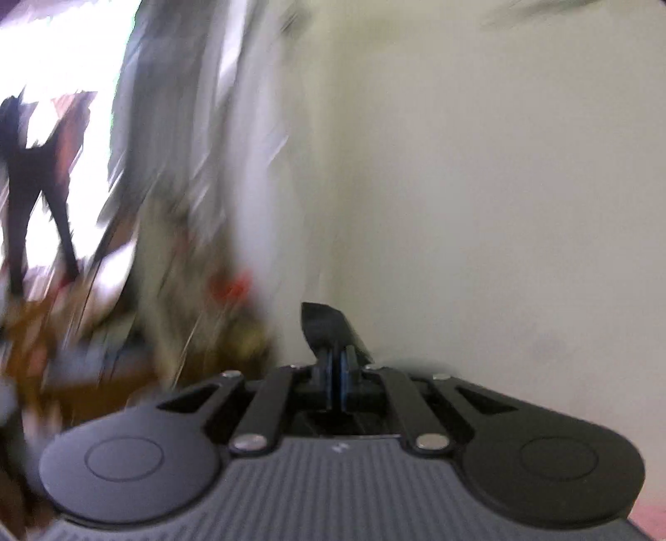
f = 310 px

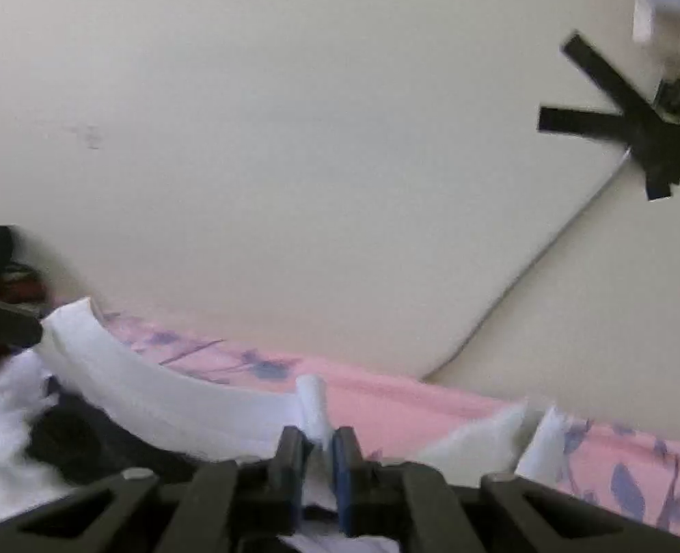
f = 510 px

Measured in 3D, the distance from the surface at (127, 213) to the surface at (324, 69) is 279 millimetres.
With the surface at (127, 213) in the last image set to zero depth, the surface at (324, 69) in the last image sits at -137 millimetres.
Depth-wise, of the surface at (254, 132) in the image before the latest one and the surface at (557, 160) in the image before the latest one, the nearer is the surface at (557, 160) in the image before the latest one.
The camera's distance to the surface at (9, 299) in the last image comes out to 491 millimetres.
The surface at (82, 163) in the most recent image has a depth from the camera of 523 millimetres.
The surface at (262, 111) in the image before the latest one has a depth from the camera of 779 millimetres.
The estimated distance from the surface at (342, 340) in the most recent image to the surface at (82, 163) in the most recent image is 362 millimetres.
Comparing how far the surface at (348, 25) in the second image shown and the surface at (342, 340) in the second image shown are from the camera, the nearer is the surface at (348, 25) in the second image shown.
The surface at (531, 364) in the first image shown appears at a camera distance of 427 millimetres.
